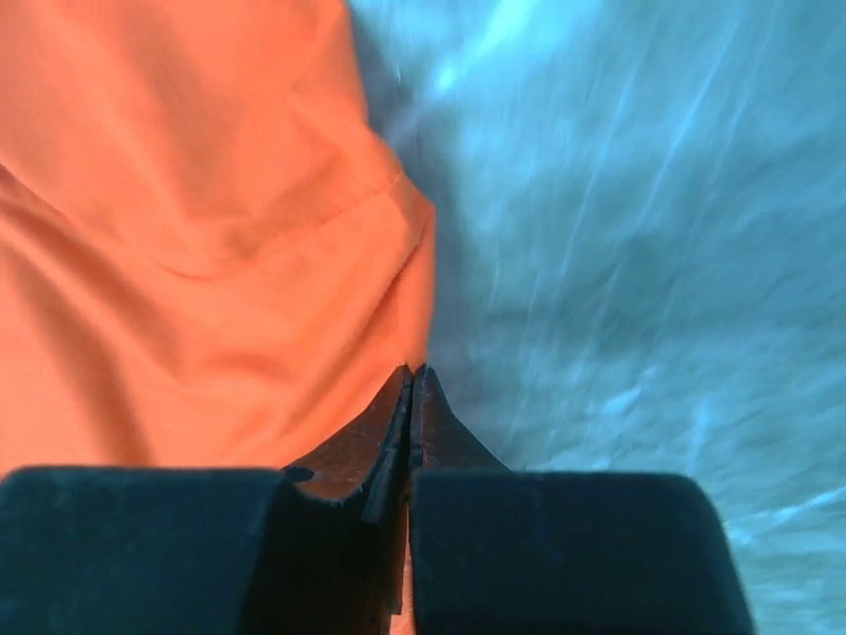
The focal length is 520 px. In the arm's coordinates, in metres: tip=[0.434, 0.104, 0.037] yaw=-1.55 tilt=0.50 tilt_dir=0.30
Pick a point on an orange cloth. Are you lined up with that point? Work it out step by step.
Orange cloth: pixel (172, 238)
Spot straight below the gripper: (425, 351)
Gap right in the picture ≈ -0.081 m
Gap up in the picture ≈ 0.035 m
Picture right, in the arm's axes = (cos(yaw), sin(yaw)) = (cos(-1.55), sin(-1.55)) = (0.021, -1.000)
Picture up, in the arm's axes = (-sin(yaw), cos(yaw)) = (1.000, 0.021)
Move = gap right · picture right + gap up · picture up = -0.081 · (0.021, -1.000) + 0.035 · (1.000, 0.021) = (0.033, 0.082) m
Target = tip + move = (0.434, 0.104) + (0.033, 0.082) = (0.467, 0.186) m
Distance to move = √(0.033² + 0.082²) = 0.088 m
Lined up (within 0.02 m)? 0.088 ≥ 0.02, so no
